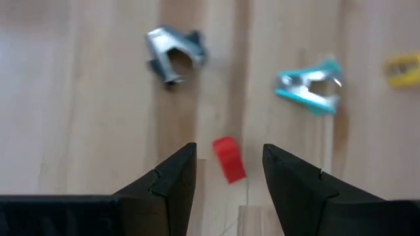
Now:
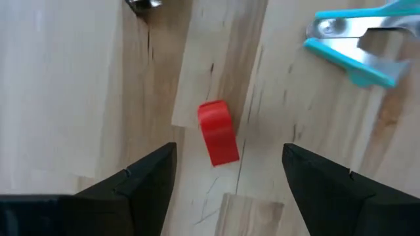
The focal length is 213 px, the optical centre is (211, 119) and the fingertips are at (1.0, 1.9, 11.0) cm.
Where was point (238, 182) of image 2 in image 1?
[248, 195]
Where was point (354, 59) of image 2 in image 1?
[307, 99]
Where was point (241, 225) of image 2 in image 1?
[255, 231]
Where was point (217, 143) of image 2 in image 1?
[229, 165]
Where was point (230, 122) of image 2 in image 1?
[237, 150]
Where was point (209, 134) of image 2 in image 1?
[223, 159]
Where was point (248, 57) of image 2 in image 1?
[240, 106]
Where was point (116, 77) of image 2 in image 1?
[152, 130]
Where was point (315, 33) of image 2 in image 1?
[280, 86]
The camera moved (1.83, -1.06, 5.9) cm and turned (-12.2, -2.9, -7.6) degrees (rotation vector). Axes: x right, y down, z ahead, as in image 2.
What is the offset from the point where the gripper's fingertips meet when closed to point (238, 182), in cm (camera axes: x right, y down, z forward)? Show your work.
Same point in image 1: (248, 195)
Lens distortion: small
Corrected for the turn = (248, 195) rotated by (12.2, 2.9, 7.6) degrees = (250, 152)
Disparity in y = 152 - 182 = -30 px
Pixels from centre = 152 - 119 = 33 px
Depth = (focal length * move down - pixels from centre * move ahead) / disparity = (213 * (-1.06) - 33 * 5.9) / (-30) = (-225.78 - 194.7) / (-30) = -420.48 / (-30) = 14.0 cm
Right of the camera = (x - centre x) * depth / focal length = (238 - 211) * 14.0 / 213 = 1.8 cm
Down from the camera = (y - centre y) * depth / focal length = (182 - 119) * 14.0 / 213 = 4.1 cm
From the fingertips = (right, down, depth) - fingertips = (1.8, 4.1, 14.0) - (1.0, 1.9, 11.0) = (0.8, 2.2, 3.0) cm
Between the fingers? no
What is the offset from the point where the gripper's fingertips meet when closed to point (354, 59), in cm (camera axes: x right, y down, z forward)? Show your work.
Same point in image 1: (307, 99)
Lens distortion: small
Corrected for the turn = (307, 99) rotated by (12.2, 2.9, 7.6) degrees = (329, 65)
Disparity in x = 329 - 354 = -25 px
Pixels from centre = 329 - 211 = 118 px
Depth = (focal length * move right - pixels from centre * move ahead) / disparity = (213 * 1.83 - 118 * 5.9) / (-25) = (389.79 - 696.2) / (-25) = -306.41 / (-25) = 12.3 cm
Right of the camera = (x - centre x) * depth / focal length = (354 - 211) * 12.3 / 213 = 8.3 cm
Down from the camera = (y - centre y) * depth / focal length = (59 - 119) * 12.3 / 213 = -3.5 cm
From the fingertips = (right, down, depth) - fingertips = (8.3, -3.5, 12.3) - (1.0, 1.9, 11.0) = (7.3, -5.4, 1.3) cm
Between the fingers? no
